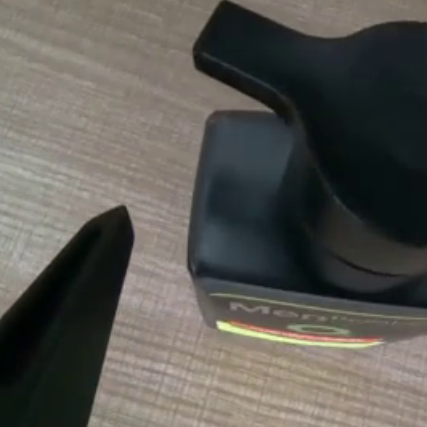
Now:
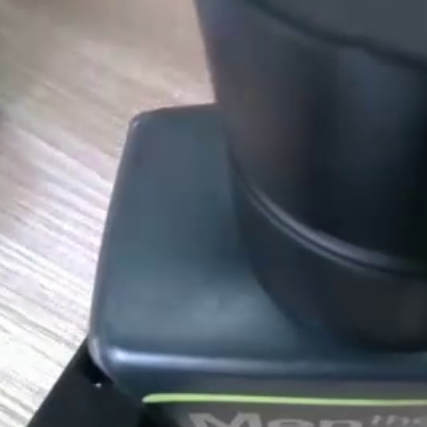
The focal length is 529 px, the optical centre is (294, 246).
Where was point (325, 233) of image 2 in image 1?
moved
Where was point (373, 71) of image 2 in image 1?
moved
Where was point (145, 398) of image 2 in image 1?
on the gripper
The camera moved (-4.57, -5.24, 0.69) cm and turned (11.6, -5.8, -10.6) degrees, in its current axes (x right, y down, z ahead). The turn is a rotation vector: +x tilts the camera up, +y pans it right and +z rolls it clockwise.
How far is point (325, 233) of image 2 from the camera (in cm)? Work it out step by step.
Same point in image 1: it moved, so can't triangulate
Depth by eye ≈ 5.3 cm
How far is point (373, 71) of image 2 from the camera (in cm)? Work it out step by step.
Same point in image 1: it moved, so can't triangulate
Depth by eye ≈ 3.6 cm
